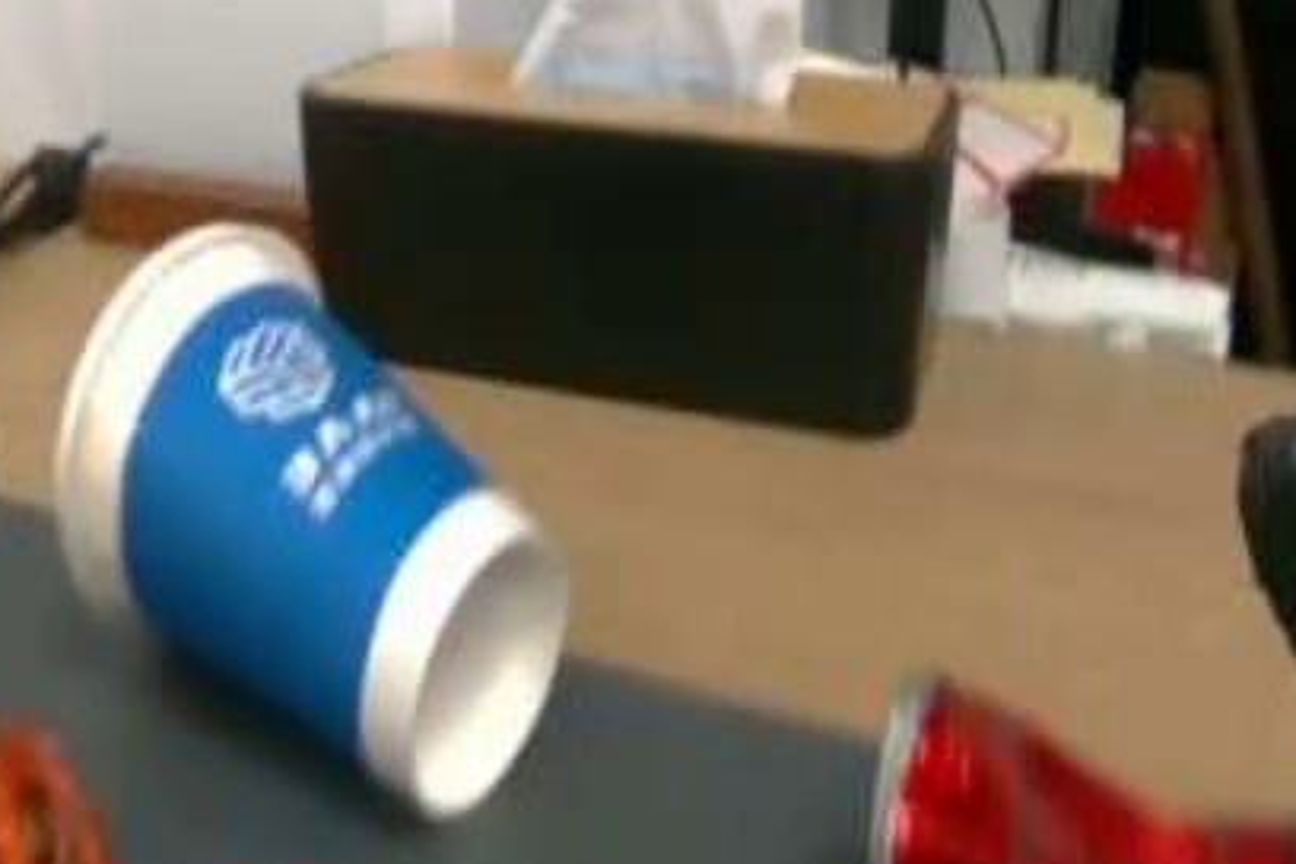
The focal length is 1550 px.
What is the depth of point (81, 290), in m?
0.658
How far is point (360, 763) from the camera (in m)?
0.360
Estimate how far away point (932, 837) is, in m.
0.282
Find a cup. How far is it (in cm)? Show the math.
Pixel: (312, 506)
Opposite edges: (84, 354), (558, 662)
Size in pixels = √((558 − 84)² + (662 − 354)²) = 565 px
True size ≈ 13.3 cm
Distance from the camera = focal length × true size ÷ size in pixels = 1550 × 13.3 ÷ 565 = 36.5 cm
